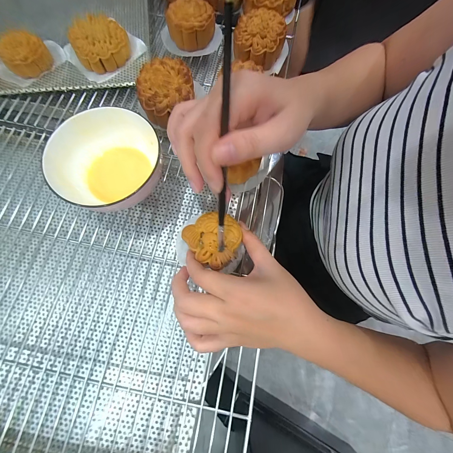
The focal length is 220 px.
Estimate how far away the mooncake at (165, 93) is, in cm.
29.5
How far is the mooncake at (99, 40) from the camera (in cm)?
32.6
